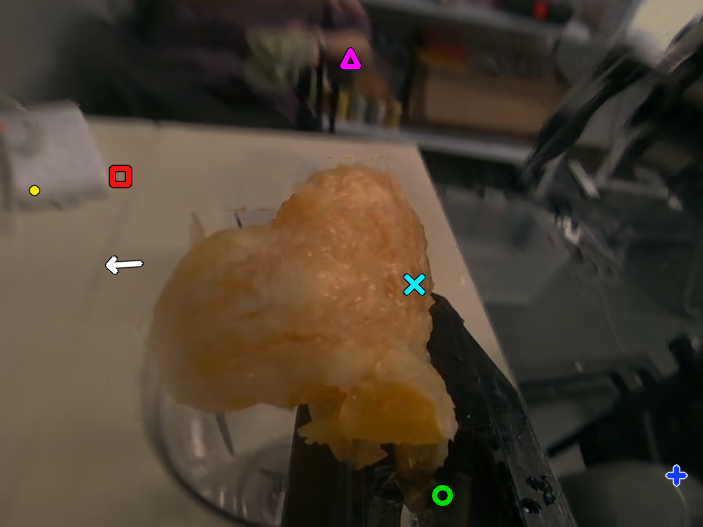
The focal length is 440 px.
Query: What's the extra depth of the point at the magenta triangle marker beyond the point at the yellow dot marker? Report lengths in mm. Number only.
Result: 596
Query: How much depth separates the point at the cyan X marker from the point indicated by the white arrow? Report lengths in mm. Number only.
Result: 353
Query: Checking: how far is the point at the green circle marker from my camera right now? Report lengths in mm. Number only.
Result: 61
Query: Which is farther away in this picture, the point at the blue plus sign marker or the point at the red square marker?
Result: point at the red square marker
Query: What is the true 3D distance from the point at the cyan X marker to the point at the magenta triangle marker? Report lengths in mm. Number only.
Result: 1096
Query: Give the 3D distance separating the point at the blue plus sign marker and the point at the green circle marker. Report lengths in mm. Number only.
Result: 471
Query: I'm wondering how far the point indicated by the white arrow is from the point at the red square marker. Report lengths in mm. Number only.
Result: 151
